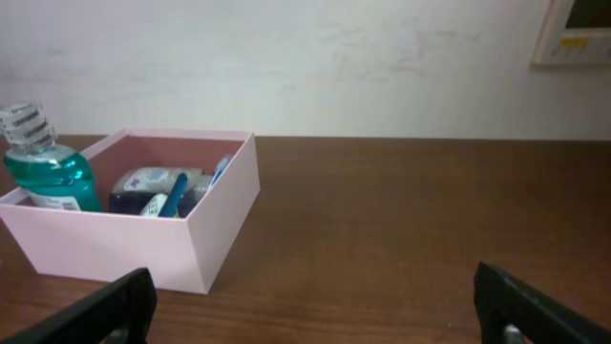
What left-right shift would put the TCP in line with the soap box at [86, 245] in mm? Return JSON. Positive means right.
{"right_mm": -201}
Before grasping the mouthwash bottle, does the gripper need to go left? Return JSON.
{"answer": true}
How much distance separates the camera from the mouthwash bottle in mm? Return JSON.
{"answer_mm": 262}
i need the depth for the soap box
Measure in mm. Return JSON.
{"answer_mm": 284}
